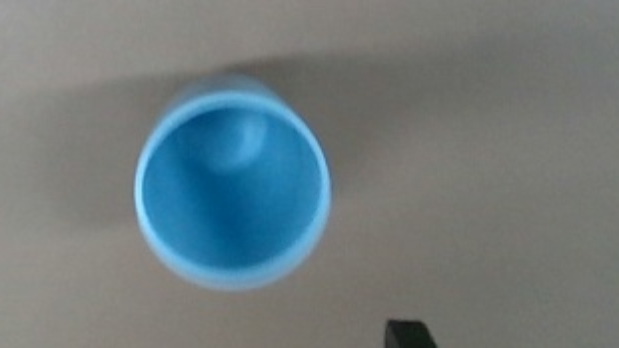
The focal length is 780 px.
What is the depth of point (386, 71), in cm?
39.8
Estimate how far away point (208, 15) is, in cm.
39.1
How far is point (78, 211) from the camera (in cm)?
40.8
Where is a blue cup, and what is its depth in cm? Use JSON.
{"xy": [230, 173], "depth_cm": 40.1}
